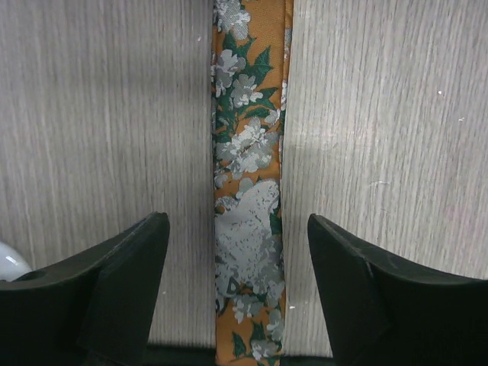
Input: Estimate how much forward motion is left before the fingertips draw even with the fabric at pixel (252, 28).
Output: 0.057 metres
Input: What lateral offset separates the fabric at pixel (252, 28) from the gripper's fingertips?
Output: 0.007 metres right
